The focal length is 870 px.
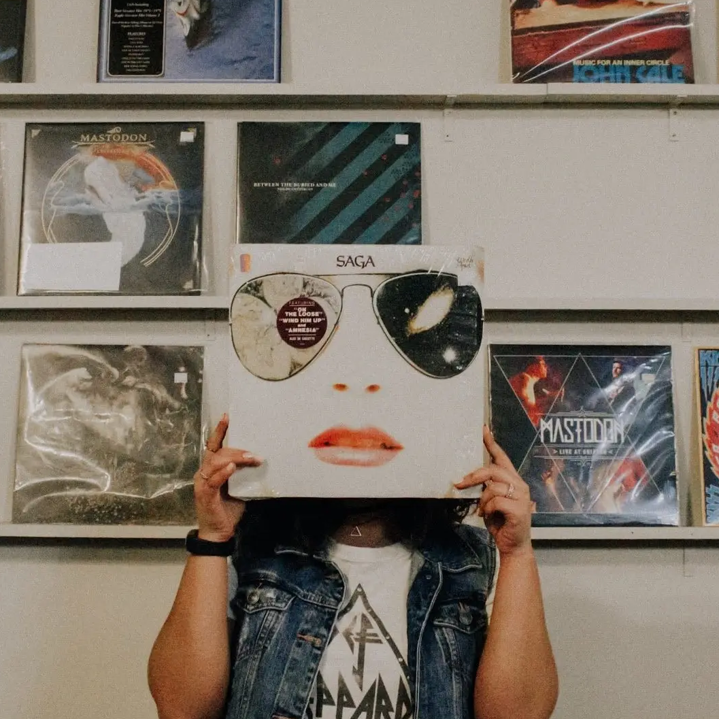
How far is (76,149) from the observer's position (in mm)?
1853

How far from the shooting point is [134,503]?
67.7 inches

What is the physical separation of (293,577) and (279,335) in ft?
1.12

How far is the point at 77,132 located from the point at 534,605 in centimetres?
137

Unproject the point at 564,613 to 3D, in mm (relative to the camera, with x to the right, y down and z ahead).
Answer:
(414, 513, 1728)

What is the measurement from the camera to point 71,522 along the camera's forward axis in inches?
67.3

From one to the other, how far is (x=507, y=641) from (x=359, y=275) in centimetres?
50

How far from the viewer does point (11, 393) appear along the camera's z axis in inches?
71.4

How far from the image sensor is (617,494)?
5.68 feet

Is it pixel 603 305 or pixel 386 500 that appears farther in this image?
pixel 603 305

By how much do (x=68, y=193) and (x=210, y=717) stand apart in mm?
1163

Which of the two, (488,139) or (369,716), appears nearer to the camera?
(369,716)

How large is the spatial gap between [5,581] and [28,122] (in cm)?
97

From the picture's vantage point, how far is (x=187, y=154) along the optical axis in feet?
6.04

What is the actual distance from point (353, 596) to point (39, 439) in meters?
0.90

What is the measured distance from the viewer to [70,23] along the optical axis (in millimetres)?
1938

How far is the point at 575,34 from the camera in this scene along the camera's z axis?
1871 millimetres

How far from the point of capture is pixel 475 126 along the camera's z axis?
1873 mm

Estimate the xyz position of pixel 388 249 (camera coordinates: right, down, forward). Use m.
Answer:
(0.04, -0.13, 1.08)

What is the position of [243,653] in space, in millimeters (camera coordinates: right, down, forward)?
(-155, 392, 1137)
